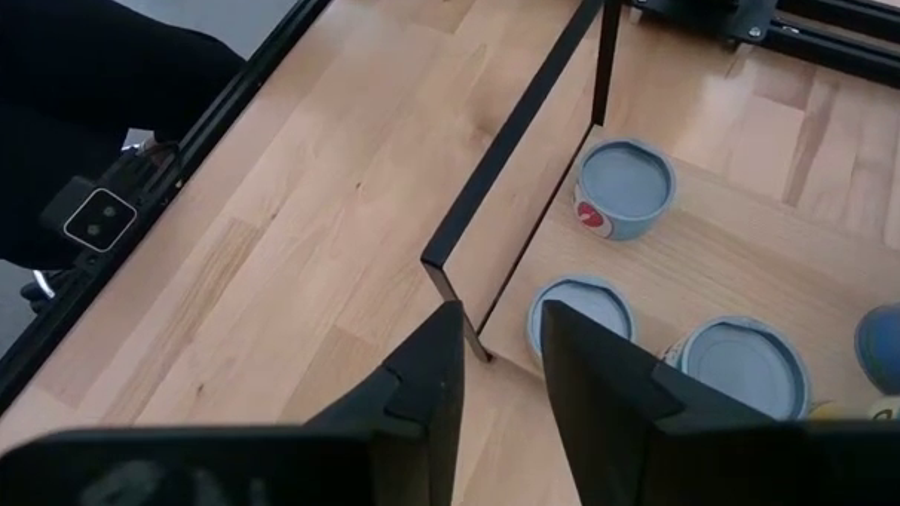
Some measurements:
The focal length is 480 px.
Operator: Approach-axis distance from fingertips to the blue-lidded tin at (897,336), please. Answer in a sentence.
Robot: Projected onto the approach axis, the distance from the fingertips to the blue-lidded tin at (897,336) comes to 5.6 inches.
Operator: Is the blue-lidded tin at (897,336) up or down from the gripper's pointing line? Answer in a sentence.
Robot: To aim directly at the blue-lidded tin at (897,336), the end effector must shift, in its own frame, down.
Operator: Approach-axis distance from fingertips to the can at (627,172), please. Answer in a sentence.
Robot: Projected onto the approach axis, the distance from the fingertips to the can at (627,172) comes to 9.1 inches.
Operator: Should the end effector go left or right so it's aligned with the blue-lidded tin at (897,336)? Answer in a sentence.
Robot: From the hand's current position, the blue-lidded tin at (897,336) is to the right.
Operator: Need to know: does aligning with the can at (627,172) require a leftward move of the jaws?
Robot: nope
